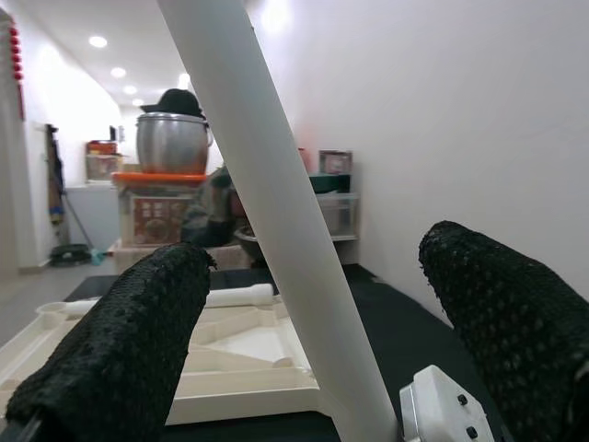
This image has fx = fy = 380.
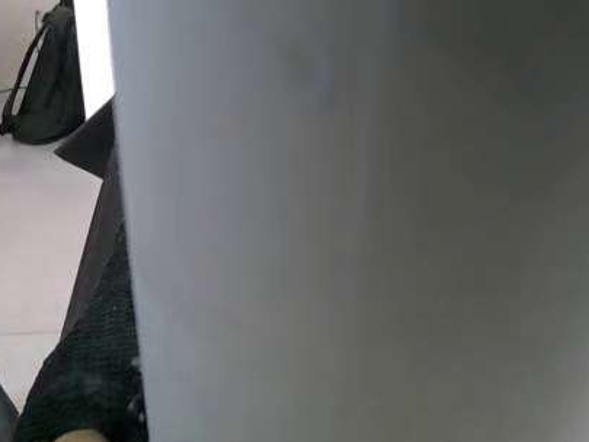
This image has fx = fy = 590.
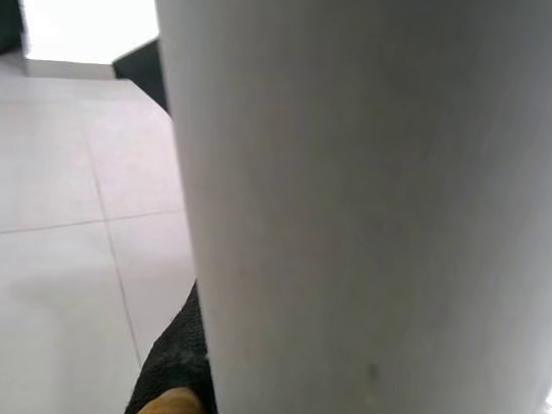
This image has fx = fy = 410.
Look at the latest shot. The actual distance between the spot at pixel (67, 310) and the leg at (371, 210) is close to 92.4 cm.
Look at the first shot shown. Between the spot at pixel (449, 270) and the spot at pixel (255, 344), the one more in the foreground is the spot at pixel (449, 270).
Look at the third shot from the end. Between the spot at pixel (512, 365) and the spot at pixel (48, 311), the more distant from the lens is the spot at pixel (48, 311).
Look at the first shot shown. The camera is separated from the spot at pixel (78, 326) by 6.4 cm.
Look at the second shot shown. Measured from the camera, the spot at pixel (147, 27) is 4.8 cm away.
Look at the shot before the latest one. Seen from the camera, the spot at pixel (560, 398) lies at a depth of 6.0 cm.
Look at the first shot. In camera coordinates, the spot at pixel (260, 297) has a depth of 67.6 cm.
